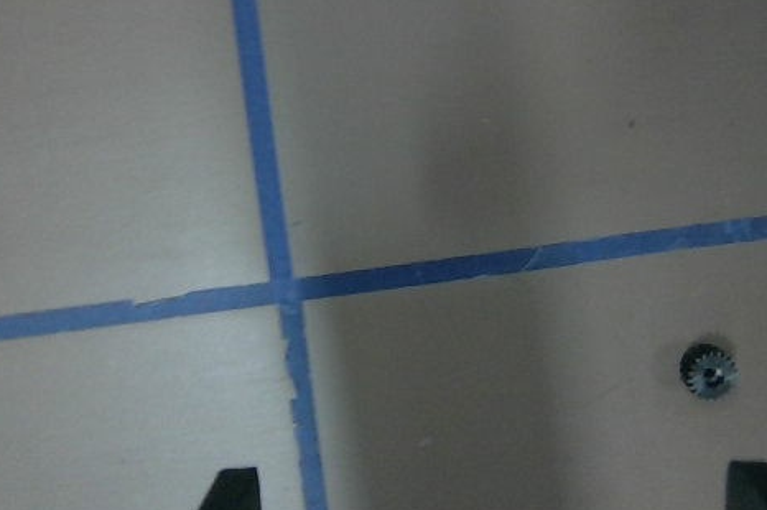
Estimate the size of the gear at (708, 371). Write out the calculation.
True span ≈ 2.7 cm
Edges: (687, 350), (728, 391)
Apparent span = √((728 − 687)² + (391 − 350)²) = 58 px
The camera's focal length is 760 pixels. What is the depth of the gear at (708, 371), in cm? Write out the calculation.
Distance = focal length × true span / apparent span = 760 × 2.7 / 58 = 35.4 cm
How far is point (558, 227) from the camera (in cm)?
32.2
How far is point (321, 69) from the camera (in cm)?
30.9
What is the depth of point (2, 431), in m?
0.328
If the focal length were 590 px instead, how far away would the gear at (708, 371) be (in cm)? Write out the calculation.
Distance = focal length × true span / apparent span = 590 × 2.7 / 58 = 27.5 cm
